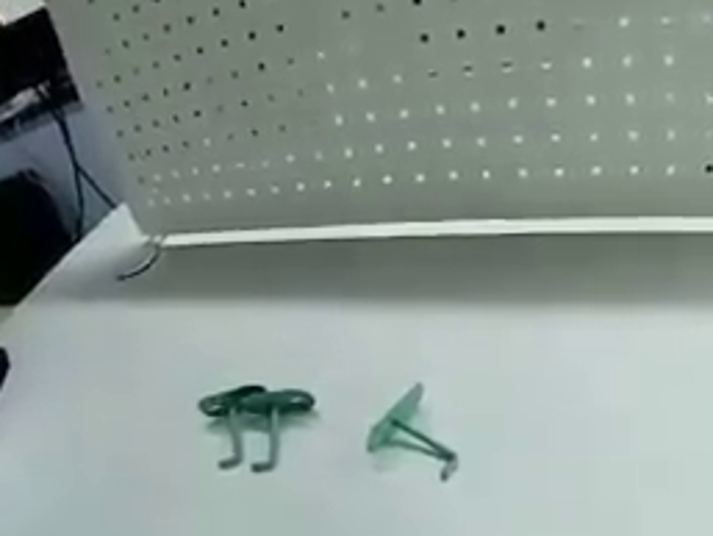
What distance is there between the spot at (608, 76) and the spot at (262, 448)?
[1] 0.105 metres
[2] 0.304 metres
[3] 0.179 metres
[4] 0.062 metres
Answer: 2
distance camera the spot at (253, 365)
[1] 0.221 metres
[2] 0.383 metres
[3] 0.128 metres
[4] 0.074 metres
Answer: 2
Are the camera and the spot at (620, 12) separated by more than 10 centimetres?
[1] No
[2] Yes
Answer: 2
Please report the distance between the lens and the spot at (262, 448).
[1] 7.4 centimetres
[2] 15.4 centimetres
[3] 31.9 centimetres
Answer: 3
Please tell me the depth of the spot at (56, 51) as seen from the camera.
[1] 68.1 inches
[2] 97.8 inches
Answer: 2
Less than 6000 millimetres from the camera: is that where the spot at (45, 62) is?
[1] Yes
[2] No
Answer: 1
